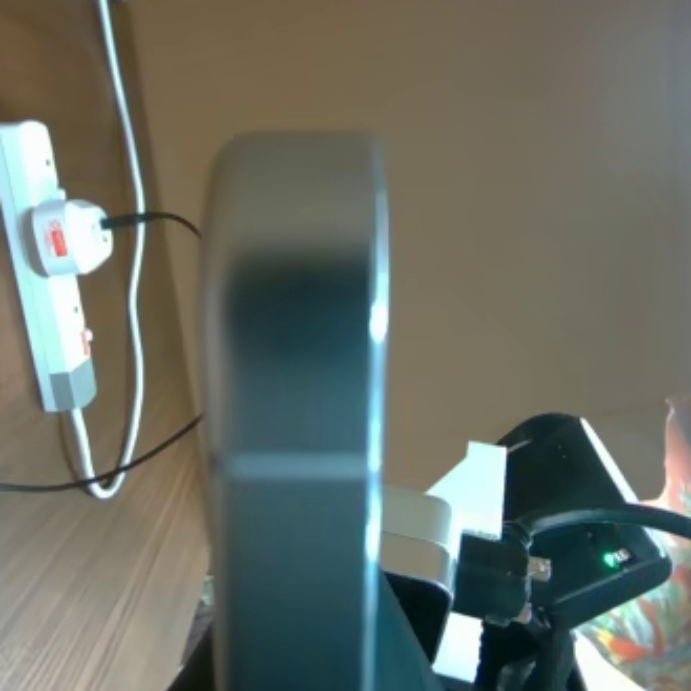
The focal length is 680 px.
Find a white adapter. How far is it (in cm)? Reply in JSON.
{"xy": [57, 234], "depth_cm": 44.1}
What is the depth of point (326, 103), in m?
0.804
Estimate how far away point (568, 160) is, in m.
0.821
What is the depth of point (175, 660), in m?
0.732
